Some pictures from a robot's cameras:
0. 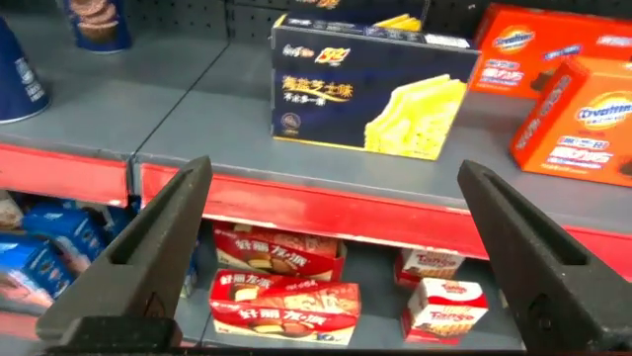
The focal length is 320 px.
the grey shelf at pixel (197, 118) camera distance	33.8 cm
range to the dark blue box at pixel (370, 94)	29.4 cm
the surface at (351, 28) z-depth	27.4 cm
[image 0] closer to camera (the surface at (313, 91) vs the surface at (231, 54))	the surface at (313, 91)
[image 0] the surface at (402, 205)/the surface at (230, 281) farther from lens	the surface at (230, 281)
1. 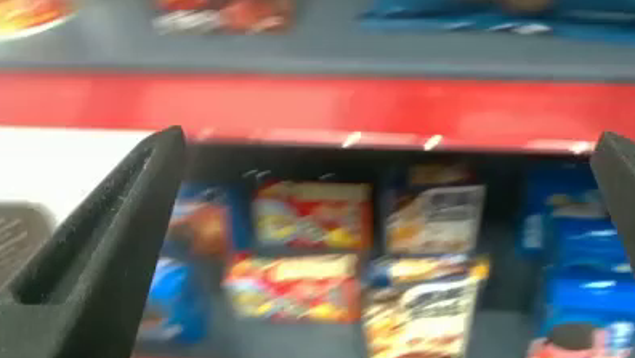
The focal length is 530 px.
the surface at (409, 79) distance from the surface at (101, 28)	22.4 cm
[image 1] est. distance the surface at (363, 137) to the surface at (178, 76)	12.5 cm
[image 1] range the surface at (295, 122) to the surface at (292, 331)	37.5 cm
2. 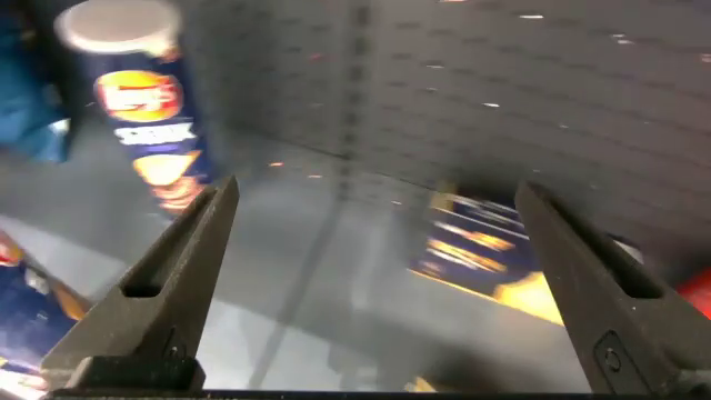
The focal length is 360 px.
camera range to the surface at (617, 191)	34.0 cm
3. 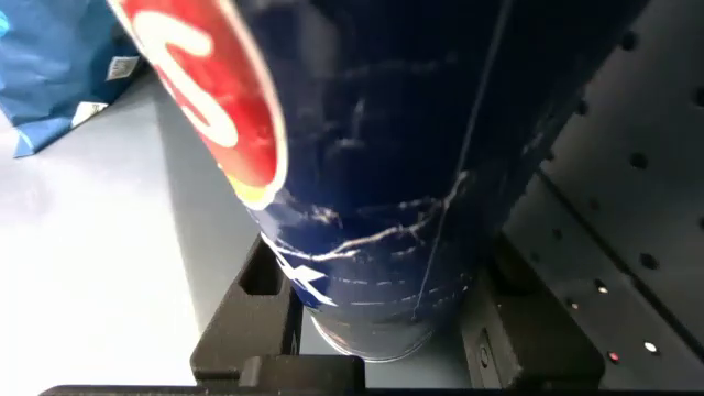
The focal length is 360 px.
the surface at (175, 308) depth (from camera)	20.1 cm
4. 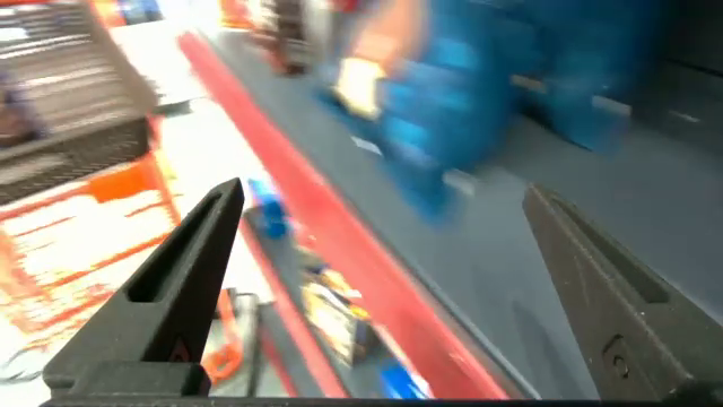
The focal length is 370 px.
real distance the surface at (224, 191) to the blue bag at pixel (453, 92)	19.5 cm
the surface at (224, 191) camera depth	11.1 cm
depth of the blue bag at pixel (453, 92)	25.8 cm
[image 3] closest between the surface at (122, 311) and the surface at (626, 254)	the surface at (626, 254)
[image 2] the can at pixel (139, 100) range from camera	26.8 cm
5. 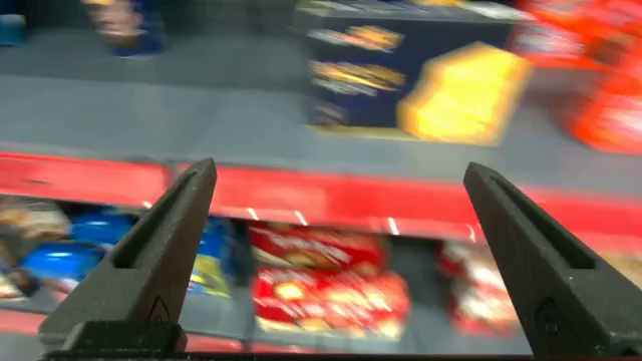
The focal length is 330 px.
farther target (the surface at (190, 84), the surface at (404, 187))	the surface at (190, 84)
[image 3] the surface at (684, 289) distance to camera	11.5 cm
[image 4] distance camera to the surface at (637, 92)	35.8 cm
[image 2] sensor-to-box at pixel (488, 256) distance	35.0 cm
